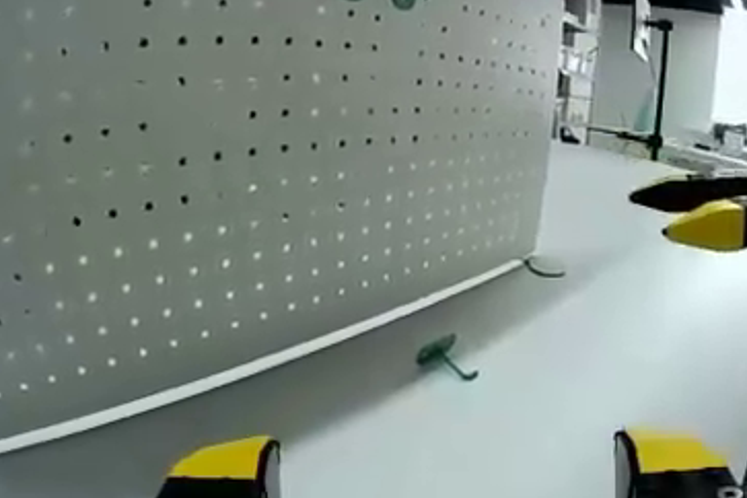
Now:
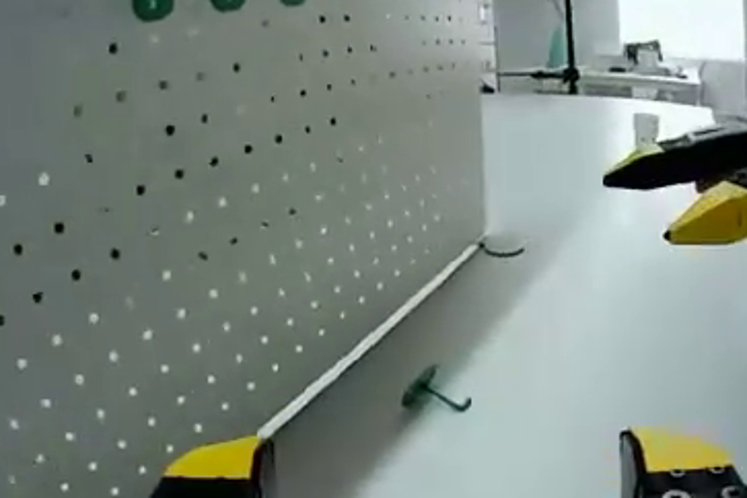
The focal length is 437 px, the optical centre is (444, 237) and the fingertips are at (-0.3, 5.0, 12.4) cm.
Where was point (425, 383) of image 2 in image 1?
[442, 350]
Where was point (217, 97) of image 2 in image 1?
[329, 66]
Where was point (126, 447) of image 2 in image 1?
[146, 356]
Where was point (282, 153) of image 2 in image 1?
[370, 124]
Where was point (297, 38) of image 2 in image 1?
[401, 36]
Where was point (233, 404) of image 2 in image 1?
[247, 348]
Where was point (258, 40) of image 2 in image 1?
[370, 29]
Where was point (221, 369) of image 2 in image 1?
[245, 319]
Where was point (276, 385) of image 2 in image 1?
[289, 340]
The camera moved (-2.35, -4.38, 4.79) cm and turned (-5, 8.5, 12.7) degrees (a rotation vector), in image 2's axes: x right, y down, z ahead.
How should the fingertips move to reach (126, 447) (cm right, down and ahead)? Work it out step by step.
Match in image 1: (146, 356)
Lens distortion: too large to triangulate
Depth by eye: about 18.9 cm
Right of the camera: about -19.3 cm
Down from the camera: about 12.7 cm
From the fingertips = (right, down, depth) - fingertips = (-19.3, 12.7, 18.9) - (-0.3, 5.0, 12.4) = (-19.0, 7.7, 6.5) cm
Would closing now pinch that exact spot? no
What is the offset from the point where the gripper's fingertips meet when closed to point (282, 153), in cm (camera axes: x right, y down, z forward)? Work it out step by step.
Match in image 1: (370, 124)
Lens distortion: small
Without the rotation = (370, 124) rotated by (5, -8.5, -12.7) degrees = (269, 105)
Parallax in y = 105 - 153 = -48 px
Pixels from centre = 105 - 237 = -132 px
Depth = (focal length * move down - pixels from centre * move ahead) / parallax = (437 * (-4.38) - (-132) * 4.79) / (-48) = (-1914.06 - (-632.28)) / (-48) = -1281.78 / (-48) = 26.7 cm
Right of the camera: about -10.5 cm
Down from the camera: about -5.5 cm
From the fingertips = (right, down, depth) - fingertips = (-10.5, -5.5, 26.7) - (-0.3, 5.0, 12.4) = (-10.2, -10.5, 14.3) cm
Would closing now pinch that exact spot? no
